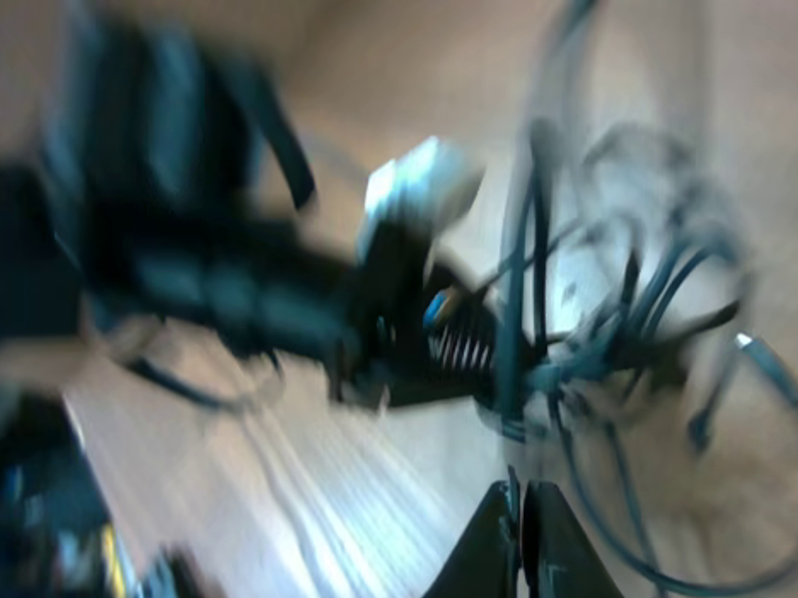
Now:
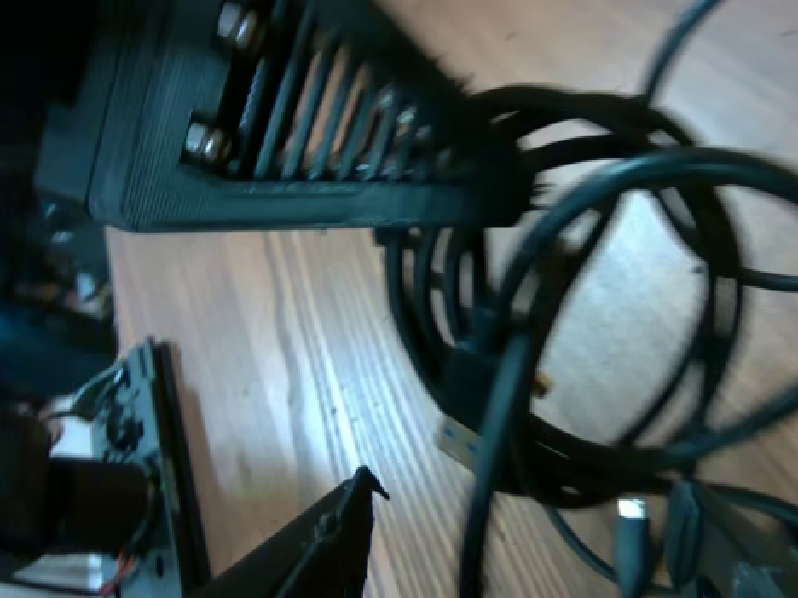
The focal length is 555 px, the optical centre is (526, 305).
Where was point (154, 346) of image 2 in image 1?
[168, 559]
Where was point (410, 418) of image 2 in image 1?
[407, 523]
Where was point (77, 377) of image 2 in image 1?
out of view
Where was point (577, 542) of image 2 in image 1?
hidden
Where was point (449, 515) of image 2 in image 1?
hidden
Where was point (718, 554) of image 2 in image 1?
on the gripper
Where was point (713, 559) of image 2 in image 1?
on the gripper
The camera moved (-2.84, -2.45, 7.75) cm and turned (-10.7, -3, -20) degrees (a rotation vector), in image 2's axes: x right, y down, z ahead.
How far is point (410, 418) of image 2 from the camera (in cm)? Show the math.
In image 1: (407, 523)
Lens distortion: small
Without the rotation = (407, 523) rotated by (10.7, 3, 20) degrees = (395, 366)
Parallax in y = 366 - 418 = -52 px
Pixels from centre = 366 - 305 = 61 px
Depth = (focal length * move down - pixels from centre * move ahead) / parallax = (555 * (-2.45) - 61 * 7.75) / (-52) = (-1359.75 - 472.75) / (-52) = -1832.5 / (-52) = 35.2 cm
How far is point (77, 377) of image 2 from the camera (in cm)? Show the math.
In image 1: out of view, so can't triangulate
Depth ~ 183.7 cm
